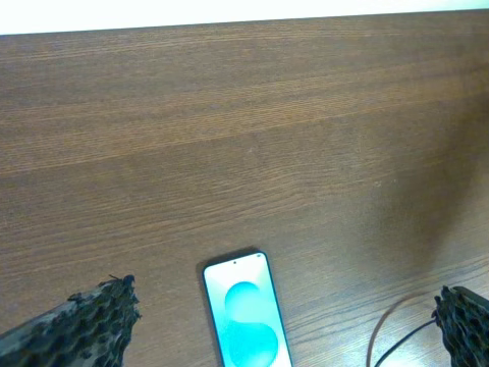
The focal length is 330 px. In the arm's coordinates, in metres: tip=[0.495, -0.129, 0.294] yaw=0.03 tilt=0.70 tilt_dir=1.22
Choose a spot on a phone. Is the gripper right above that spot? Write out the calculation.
Phone: at (248, 321)
Going straight down, the gripper lands at: (212, 260)
Gap right in the image ≈ 0.042 m
Gap up in the image ≈ -0.067 m
Image right, in the arm's axes = (cos(yaw), sin(yaw)) = (cos(0.03), sin(0.03)) = (1.000, 0.030)
Image up, in the arm's axes = (-sin(yaw), cos(yaw)) = (-0.030, 1.000)
Move = gap right × image right + gap up × image up = 0.042 × (1.000, 0.030) + (-0.067) × (-0.030, 1.000) = (0.044, -0.066) m
Target = tip + move = (0.495, -0.129) + (0.044, -0.066) = (0.539, -0.195) m
Length of the move = √(0.044² + (-0.066)²) = 0.079 m
Lined up (within 0.02 m)? 0.079 ≥ 0.02, so no
